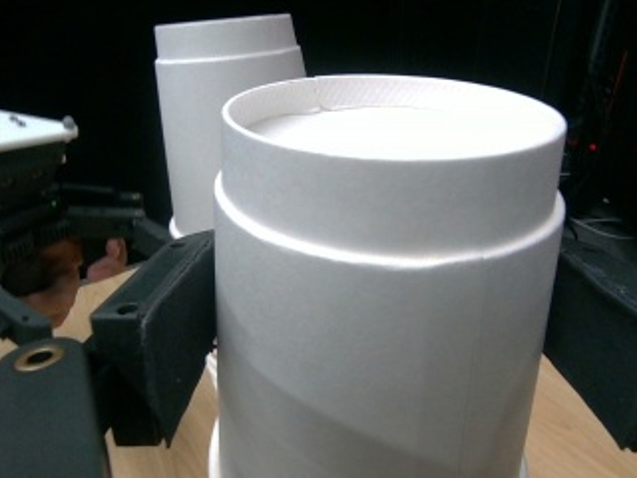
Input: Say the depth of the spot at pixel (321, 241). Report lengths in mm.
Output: 60 mm.
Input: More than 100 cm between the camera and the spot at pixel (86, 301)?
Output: No.
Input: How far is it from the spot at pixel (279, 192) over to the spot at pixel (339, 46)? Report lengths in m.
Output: 1.500 m.
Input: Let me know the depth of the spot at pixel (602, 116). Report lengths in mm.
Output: 1809 mm.
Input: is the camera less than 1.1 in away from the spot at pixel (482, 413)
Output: No.
